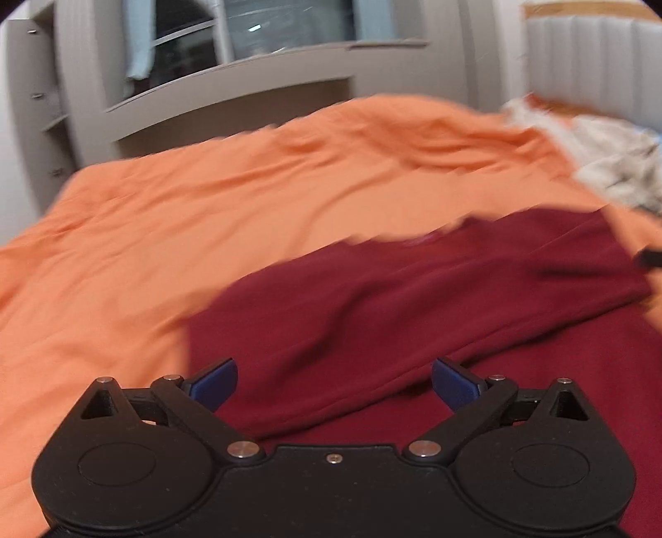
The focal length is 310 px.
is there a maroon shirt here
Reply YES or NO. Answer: YES
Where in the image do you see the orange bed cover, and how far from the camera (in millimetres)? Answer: <206, 198>, 623 millimetres
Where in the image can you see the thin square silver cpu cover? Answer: I can't tell, because I don't see any thin square silver cpu cover.
